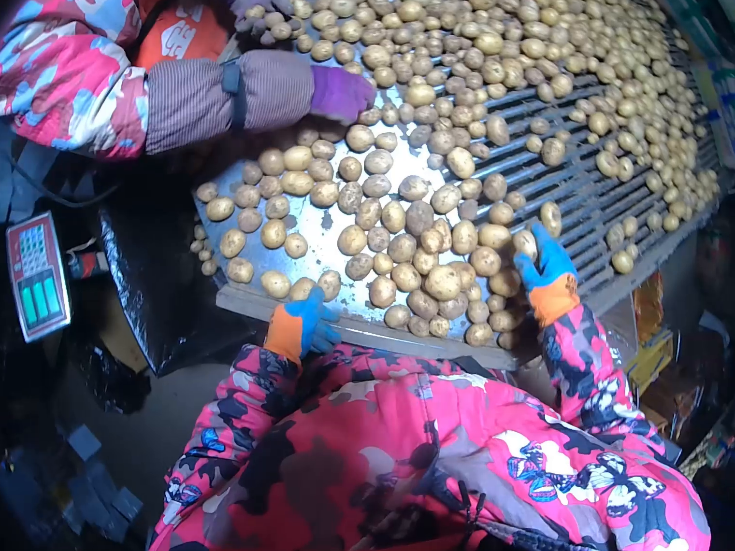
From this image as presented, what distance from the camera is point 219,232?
506mm

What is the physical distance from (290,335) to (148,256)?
54.2 cm

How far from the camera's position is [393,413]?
213 millimetres

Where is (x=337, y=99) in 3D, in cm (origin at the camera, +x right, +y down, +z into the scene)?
(-4.6, -24.2, 36.0)

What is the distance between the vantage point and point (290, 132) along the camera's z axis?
454 millimetres

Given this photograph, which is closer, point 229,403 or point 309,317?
point 229,403

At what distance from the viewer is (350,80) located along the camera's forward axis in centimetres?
36.5

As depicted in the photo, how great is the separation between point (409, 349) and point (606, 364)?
0.314 meters

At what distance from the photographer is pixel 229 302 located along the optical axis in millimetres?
472

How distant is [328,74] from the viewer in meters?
0.344

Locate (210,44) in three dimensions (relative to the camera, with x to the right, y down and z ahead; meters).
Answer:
(-0.343, -0.471, 0.415)

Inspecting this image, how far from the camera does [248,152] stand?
0.476 metres

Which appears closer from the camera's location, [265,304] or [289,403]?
[289,403]

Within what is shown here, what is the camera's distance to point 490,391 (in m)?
0.238

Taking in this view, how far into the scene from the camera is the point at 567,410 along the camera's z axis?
29.8 centimetres

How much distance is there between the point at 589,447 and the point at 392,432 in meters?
0.150

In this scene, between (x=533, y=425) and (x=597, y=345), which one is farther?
(x=597, y=345)

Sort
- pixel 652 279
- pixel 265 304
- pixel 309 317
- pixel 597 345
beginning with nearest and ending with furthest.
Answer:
pixel 597 345, pixel 309 317, pixel 265 304, pixel 652 279

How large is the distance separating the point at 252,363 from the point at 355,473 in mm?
250

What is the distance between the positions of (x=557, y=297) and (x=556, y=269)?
0.041m

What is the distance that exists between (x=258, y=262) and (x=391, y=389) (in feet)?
1.221

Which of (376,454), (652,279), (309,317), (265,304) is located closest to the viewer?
(376,454)

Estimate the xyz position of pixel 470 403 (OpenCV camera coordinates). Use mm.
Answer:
(80, 103, 213)
